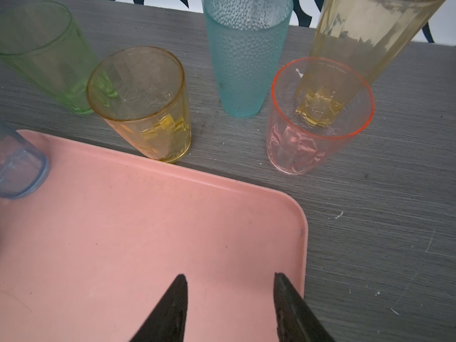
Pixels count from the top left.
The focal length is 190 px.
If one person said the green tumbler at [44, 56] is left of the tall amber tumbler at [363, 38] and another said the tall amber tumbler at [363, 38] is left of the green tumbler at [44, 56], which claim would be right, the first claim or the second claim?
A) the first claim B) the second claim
A)
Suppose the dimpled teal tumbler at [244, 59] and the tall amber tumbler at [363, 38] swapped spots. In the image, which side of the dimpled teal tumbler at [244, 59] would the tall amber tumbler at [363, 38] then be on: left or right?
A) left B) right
A)
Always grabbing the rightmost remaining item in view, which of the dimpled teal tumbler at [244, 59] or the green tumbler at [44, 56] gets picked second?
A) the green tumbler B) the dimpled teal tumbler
A)
